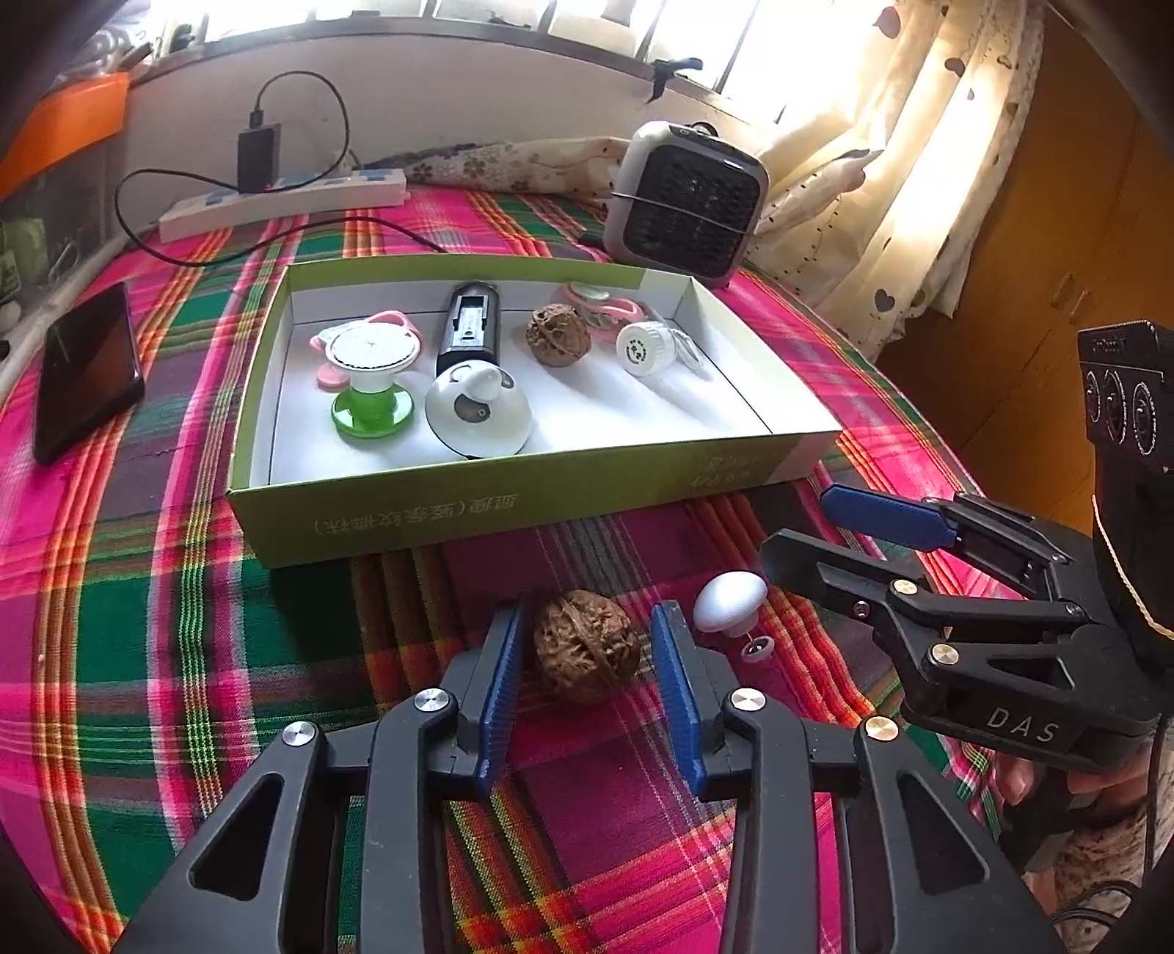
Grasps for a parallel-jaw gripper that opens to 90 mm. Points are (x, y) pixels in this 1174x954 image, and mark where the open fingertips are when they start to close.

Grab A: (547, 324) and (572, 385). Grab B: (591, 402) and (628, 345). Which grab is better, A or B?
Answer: A

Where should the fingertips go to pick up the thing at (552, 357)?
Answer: [[510, 316], [597, 394]]

